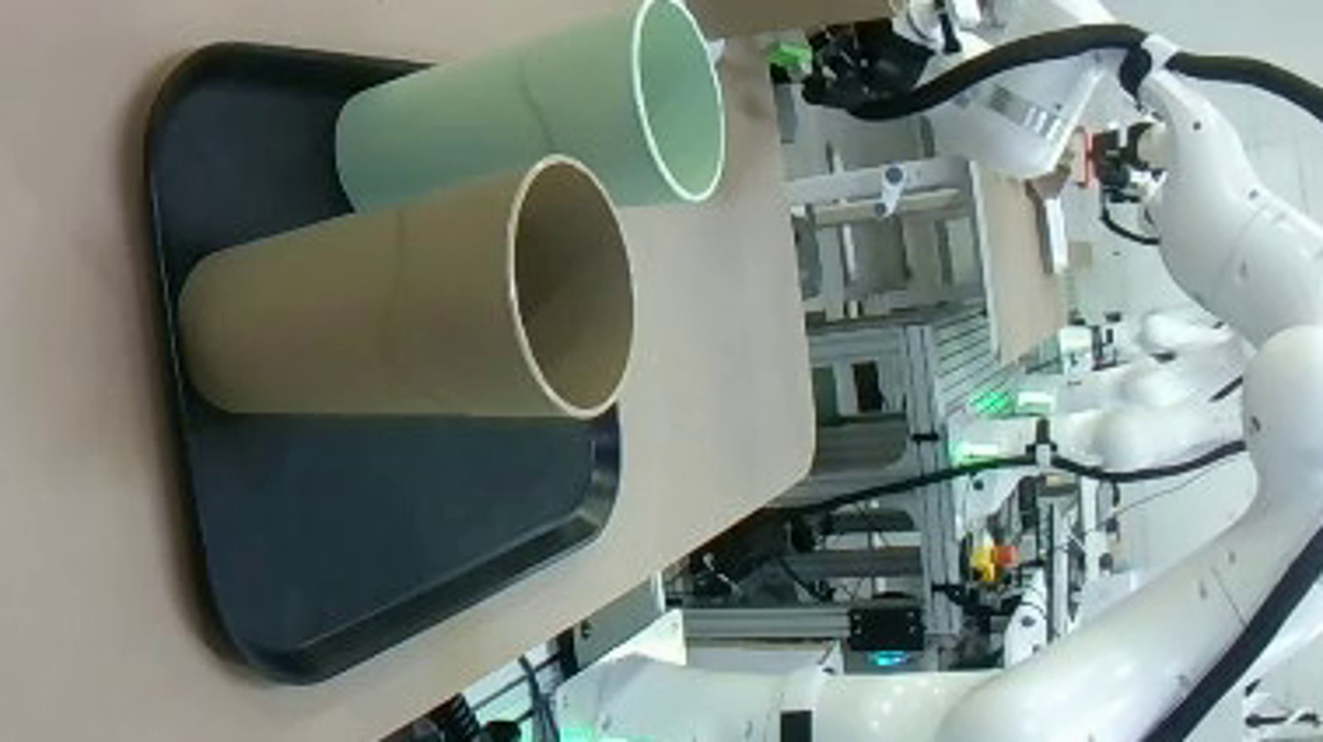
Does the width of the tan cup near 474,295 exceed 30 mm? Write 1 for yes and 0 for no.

1

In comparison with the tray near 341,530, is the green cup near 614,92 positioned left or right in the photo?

right

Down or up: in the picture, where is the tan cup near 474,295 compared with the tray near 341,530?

up

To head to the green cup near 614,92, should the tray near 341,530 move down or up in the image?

up

